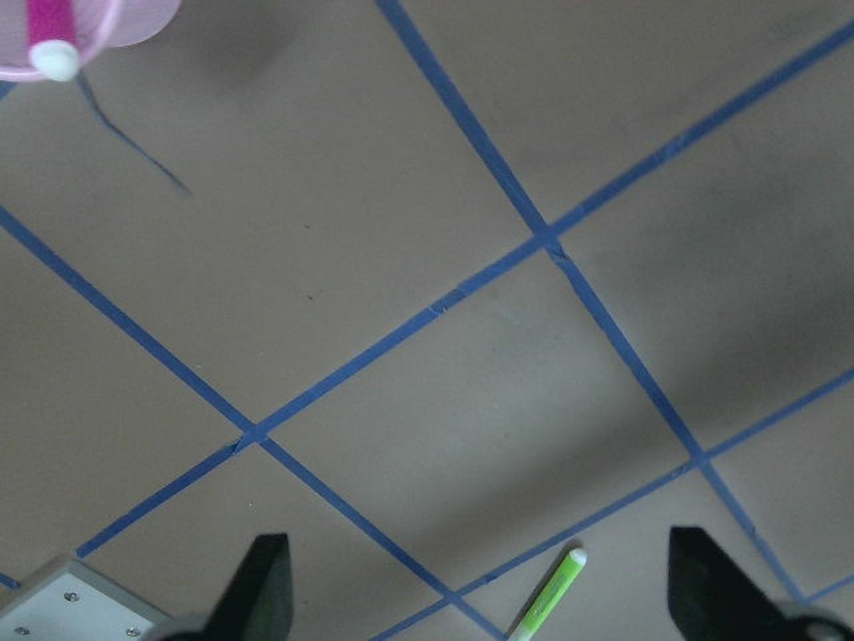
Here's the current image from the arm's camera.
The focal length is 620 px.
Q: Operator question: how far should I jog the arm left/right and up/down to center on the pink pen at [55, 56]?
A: That's 140mm left and 141mm up.
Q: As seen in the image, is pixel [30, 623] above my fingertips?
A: No.
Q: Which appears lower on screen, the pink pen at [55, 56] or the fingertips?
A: In the camera image, the fingertips appear lower than the pink pen at [55, 56].
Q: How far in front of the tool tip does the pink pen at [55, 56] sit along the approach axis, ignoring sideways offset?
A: Close to 67mm.
